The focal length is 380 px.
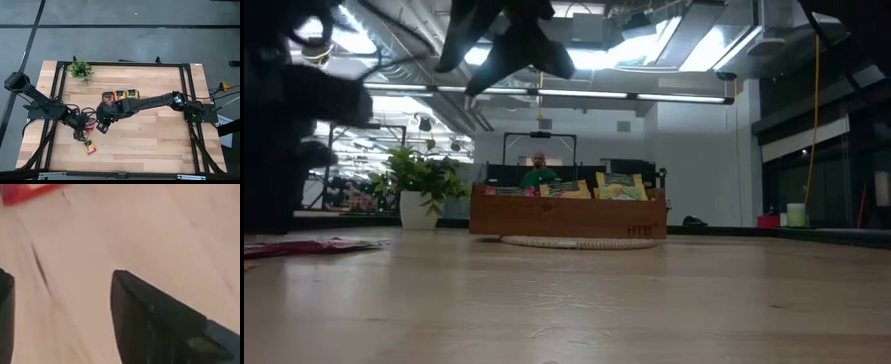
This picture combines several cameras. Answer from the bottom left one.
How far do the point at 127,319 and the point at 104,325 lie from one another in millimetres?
158

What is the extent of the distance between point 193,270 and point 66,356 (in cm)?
9.8

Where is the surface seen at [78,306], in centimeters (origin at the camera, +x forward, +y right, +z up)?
(25.3, -2.8, -2.1)

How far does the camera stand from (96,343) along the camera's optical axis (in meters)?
0.253

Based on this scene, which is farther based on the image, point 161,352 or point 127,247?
point 127,247

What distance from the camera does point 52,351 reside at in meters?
0.254

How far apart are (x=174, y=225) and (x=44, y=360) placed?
0.123m

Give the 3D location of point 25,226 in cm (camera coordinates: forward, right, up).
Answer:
(25.3, -6.5, 3.3)

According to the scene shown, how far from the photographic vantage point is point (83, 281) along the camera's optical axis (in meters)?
0.253

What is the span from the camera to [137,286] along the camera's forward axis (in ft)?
0.319

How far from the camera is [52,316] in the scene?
25.4 centimetres

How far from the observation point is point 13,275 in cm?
25.4

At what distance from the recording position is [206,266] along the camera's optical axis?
0.251m

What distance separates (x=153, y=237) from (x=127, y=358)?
0.530 feet

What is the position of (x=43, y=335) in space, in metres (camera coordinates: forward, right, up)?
(0.254, -0.052, -0.041)

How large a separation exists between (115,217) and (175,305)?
0.559 feet

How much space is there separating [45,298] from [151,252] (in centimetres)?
7.6

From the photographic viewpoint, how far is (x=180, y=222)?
0.826 ft

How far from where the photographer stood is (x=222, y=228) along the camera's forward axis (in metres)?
0.251

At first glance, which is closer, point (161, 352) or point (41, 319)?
point (161, 352)
